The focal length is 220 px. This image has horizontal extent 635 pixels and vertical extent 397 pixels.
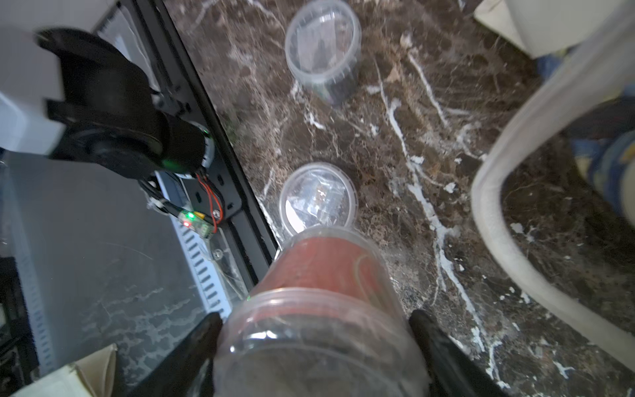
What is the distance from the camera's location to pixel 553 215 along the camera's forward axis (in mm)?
191

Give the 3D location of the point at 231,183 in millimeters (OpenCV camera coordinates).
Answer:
(-106, -17, 281)

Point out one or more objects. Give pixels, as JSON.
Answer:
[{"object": "red-labelled jar", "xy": [323, 268]}]

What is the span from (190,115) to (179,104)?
2.6 cm

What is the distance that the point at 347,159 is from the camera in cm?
24.7

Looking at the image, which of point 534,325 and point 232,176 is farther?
point 232,176

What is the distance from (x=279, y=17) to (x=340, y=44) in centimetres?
14.3

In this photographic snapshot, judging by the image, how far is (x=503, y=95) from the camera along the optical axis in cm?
20.6

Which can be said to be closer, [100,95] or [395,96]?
[100,95]

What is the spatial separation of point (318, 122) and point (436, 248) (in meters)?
0.176

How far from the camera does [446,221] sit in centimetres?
21.5

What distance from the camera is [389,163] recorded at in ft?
0.766

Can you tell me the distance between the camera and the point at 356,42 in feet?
0.606

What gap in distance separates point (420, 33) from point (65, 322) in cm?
65.6

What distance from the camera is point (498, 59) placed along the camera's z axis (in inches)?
8.21

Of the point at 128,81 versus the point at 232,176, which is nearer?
the point at 128,81

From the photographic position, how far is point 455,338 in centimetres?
20.9

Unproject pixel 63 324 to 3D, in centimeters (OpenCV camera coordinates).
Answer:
(-43.1, 20.2, 37.8)
